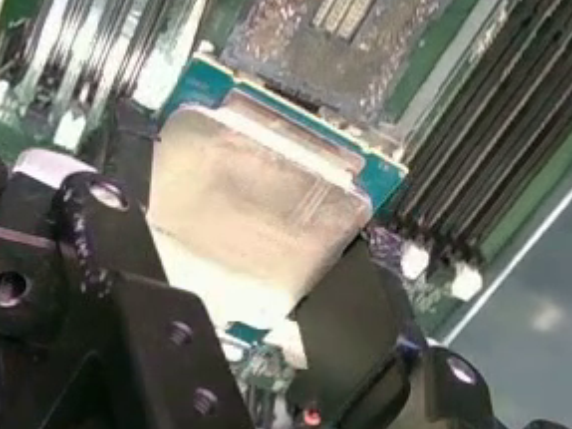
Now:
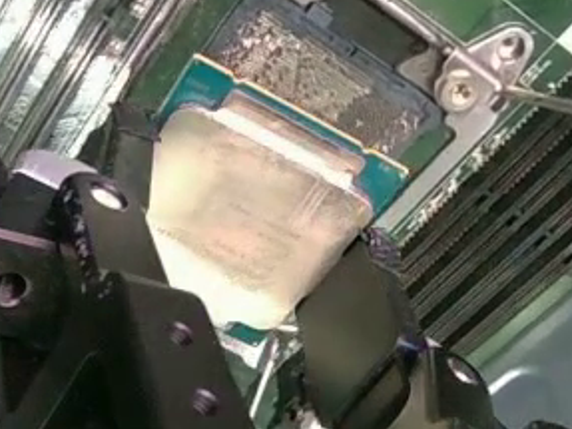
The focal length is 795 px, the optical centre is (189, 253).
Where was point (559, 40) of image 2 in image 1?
out of view
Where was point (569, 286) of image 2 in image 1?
out of view
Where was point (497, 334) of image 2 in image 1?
[562, 150]
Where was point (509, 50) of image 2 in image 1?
out of view
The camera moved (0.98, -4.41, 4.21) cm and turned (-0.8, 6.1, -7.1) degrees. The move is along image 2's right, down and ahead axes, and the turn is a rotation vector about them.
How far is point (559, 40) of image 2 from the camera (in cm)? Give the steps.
Same point in image 1: out of view, so can't triangulate
Depth by eye ≈ 16.6 cm
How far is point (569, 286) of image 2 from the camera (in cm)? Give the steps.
Same point in image 1: out of view, so can't triangulate
Depth by eye ≈ 20.2 cm
